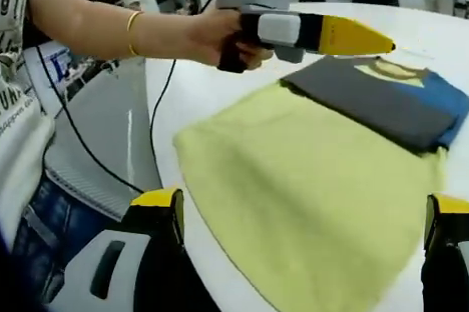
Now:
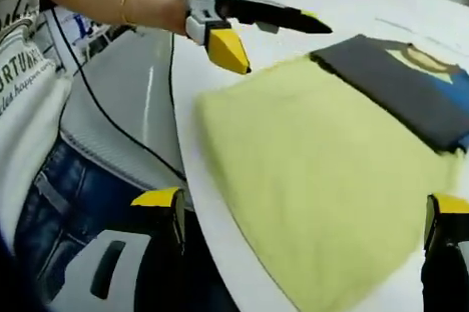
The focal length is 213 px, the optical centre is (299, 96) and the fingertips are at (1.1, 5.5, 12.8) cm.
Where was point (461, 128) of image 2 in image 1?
[438, 127]
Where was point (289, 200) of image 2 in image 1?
[276, 222]
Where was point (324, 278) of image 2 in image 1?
[325, 292]
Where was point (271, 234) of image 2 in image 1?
[263, 258]
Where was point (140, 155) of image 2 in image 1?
[124, 192]
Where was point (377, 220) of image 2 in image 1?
[368, 229]
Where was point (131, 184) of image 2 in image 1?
[118, 221]
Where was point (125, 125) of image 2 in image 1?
[109, 163]
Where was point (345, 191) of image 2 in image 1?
[331, 205]
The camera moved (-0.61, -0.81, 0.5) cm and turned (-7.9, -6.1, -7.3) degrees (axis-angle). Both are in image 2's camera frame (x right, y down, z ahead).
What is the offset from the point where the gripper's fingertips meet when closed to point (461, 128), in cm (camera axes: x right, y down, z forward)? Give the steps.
Match in image 1: (438, 127)
Lens distortion: too large to triangulate
Depth by eye ≈ 22.0 cm
Right of the camera ≈ 21.3 cm
Down from the camera ≈ 4.2 cm
From the fingertips = (right, down, depth) − fingertips = (21.3, 4.2, 22.0) − (1.1, 5.5, 12.8) = (20.2, -1.3, 9.2) cm
Would closing now pinch that exact spot? no
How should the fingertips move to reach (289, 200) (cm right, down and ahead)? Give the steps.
Match in image 1: (276, 222)
Lens distortion: too large to triangulate
Depth by eye ≈ 19.4 cm
Right of the camera ≈ -1.1 cm
Down from the camera ≈ 10.4 cm
From the fingertips = (right, down, depth) − fingertips = (-1.1, 10.4, 19.4) − (1.1, 5.5, 12.8) = (-2.2, 4.9, 6.6) cm
Would closing now pinch that exact spot? no
